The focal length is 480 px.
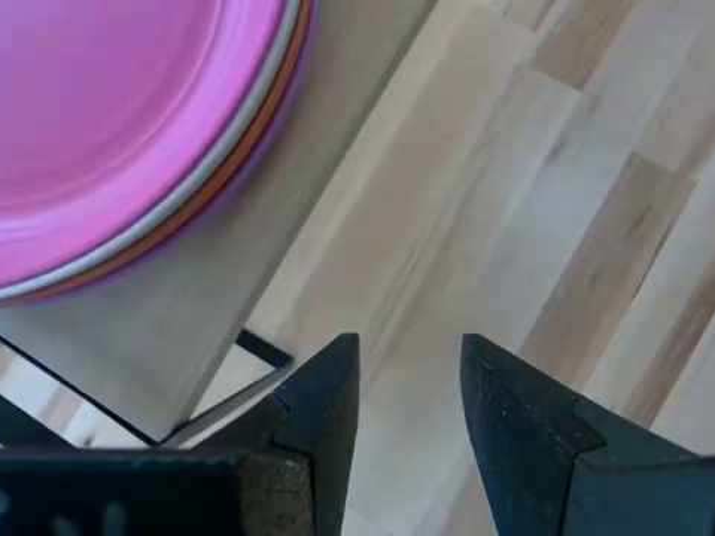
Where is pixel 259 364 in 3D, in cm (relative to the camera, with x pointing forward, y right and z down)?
(30.5, -6.1, 6.0)

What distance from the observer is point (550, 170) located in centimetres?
29.8

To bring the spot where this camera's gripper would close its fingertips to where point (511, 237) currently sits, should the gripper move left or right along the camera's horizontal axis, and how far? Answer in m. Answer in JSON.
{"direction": "right", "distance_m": 0.082}

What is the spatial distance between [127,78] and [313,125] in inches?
2.25

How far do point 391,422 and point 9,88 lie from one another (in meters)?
0.243

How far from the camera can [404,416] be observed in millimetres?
294

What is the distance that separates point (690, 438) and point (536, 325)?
109 mm

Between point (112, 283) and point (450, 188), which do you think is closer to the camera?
point (112, 283)

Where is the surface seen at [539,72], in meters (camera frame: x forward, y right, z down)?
(0.304, 0.117, -0.125)

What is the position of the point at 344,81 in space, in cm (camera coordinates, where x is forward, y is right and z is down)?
(16.4, -0.4, -6.3)

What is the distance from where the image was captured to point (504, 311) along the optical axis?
293 millimetres

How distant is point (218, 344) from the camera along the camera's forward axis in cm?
16.1

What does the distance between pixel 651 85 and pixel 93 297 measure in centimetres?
32.8

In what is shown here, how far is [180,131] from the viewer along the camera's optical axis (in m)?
0.129

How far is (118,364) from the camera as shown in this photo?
0.162 m

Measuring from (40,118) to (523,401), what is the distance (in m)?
0.151

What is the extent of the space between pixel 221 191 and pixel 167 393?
73 millimetres

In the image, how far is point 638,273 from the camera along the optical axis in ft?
0.936

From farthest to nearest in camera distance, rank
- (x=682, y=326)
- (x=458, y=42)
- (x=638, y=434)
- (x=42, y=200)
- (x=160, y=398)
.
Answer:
(x=458, y=42) > (x=682, y=326) > (x=160, y=398) > (x=42, y=200) > (x=638, y=434)

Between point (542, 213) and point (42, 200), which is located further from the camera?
point (542, 213)

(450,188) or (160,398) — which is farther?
(450,188)

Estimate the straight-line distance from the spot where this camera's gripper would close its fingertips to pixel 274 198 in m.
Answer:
0.082

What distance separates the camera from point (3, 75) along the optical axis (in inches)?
5.73

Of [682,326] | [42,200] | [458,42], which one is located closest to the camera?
[42,200]

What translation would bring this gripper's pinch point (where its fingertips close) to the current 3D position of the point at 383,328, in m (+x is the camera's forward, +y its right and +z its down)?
(0.191, 0.003, 0.017)

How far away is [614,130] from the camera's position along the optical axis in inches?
11.63

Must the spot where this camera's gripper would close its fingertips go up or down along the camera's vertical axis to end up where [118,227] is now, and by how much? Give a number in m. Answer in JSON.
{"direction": "up", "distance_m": 0.030}
